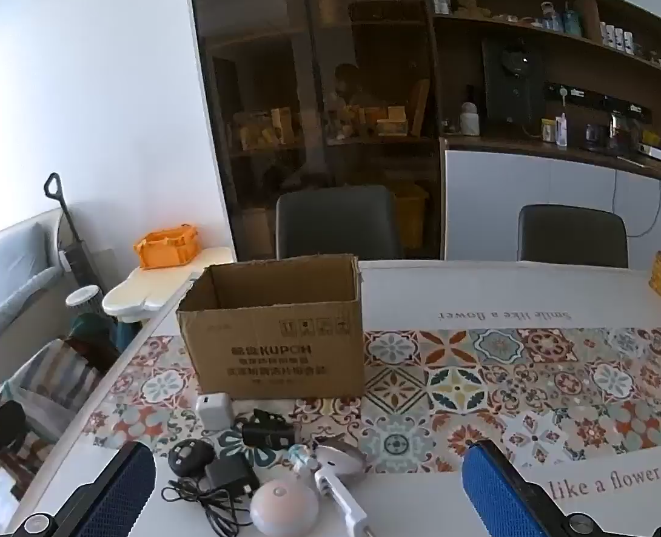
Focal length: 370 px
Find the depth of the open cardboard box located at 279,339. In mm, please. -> 448
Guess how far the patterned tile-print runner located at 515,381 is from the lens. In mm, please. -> 488
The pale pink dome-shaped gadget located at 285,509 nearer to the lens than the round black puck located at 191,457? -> yes
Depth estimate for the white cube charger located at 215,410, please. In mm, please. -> 440
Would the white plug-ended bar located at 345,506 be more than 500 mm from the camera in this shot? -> no
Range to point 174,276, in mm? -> 1629
